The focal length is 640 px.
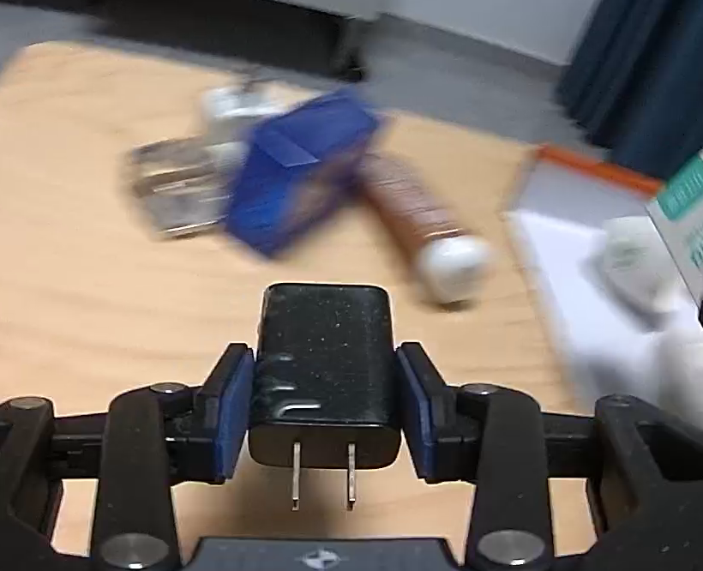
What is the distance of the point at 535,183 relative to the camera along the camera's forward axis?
1.303 feet

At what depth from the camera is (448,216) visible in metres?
0.332

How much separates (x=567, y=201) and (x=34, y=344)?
33.3cm

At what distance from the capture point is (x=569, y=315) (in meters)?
0.350

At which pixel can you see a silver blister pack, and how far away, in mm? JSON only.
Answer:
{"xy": [174, 190], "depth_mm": 284}

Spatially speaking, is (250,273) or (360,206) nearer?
(250,273)

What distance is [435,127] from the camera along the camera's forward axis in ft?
1.573

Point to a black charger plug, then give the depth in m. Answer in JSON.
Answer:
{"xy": [326, 357], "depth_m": 0.150}

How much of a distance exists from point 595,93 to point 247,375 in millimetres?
1802

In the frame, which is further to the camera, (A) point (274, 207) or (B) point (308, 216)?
(B) point (308, 216)

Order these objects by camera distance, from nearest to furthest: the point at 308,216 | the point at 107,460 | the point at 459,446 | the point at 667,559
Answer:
the point at 667,559 → the point at 107,460 → the point at 459,446 → the point at 308,216

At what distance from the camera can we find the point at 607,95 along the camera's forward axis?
1.636 metres

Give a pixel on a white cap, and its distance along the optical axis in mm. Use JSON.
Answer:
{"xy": [453, 268], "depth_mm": 302}

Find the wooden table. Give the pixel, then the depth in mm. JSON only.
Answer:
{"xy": [11, 246], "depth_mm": 252}

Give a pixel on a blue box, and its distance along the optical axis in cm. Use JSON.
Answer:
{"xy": [298, 169], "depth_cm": 26.9}

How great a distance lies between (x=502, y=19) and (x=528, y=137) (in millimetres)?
480

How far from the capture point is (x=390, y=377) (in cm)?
14.7

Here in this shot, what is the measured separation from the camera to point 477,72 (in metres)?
1.831

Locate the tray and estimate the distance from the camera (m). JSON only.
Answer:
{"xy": [577, 177], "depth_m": 0.396}

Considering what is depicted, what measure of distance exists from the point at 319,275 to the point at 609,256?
178 mm

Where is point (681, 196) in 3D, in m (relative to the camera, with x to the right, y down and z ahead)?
(0.127, -0.031, 0.219)

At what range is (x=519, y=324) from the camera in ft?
1.089

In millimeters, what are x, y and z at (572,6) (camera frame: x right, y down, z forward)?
(705, -857, 1779)
